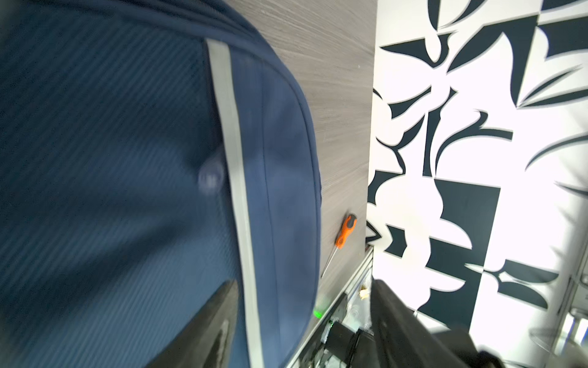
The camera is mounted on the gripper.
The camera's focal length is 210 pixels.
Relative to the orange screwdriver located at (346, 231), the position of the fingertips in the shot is lower.
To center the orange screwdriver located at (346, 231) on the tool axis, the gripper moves 119 mm to the right and 241 mm down.
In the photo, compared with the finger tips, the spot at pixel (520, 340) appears lower.
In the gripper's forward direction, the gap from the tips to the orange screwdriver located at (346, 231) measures 325 mm.
